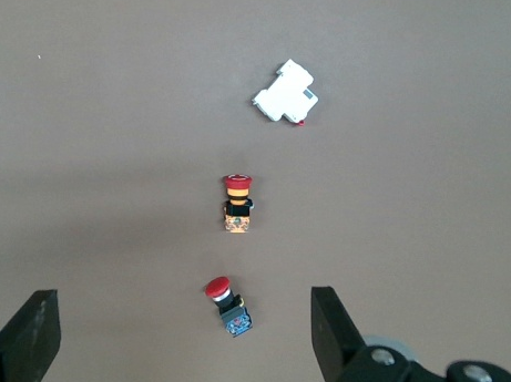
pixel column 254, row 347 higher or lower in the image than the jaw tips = lower
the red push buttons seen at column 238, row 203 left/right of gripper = right
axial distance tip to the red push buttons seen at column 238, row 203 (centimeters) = 41.6
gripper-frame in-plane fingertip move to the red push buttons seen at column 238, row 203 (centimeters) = right by 5.0 and down by 7.5
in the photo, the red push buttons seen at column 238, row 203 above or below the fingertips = above
